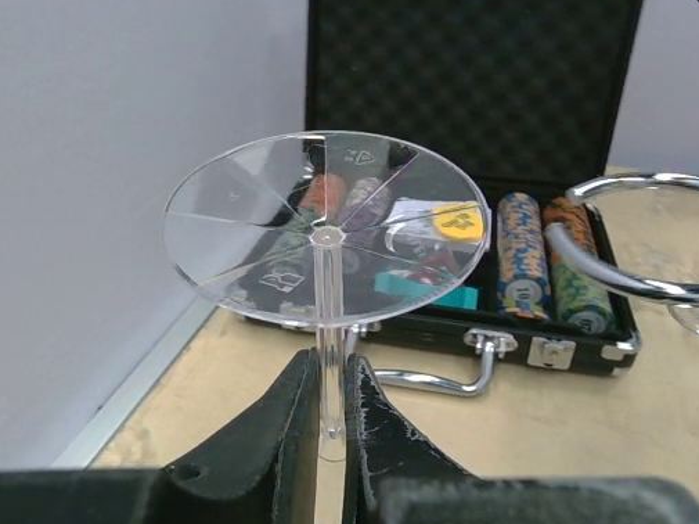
The distance from the camera to the point at x=287, y=338 comes out to 41.3 centimeters.
The z-distance from the camera to the point at x=696, y=106 is 64.0 centimeters.
From where the picture was taken, the point at x=14, y=24 is about 27.7 centimeters away.
In camera coordinates, the point at x=562, y=205 has a depth of 49.5 centimeters.
Given the point at x=681, y=399 and the point at x=483, y=61, the farther one from the lens is the point at x=483, y=61.
The depth of the point at x=534, y=319 is 37.0 centimeters.
The point at x=534, y=319 and the point at x=562, y=205 sit about 16.9 centimeters from each other.
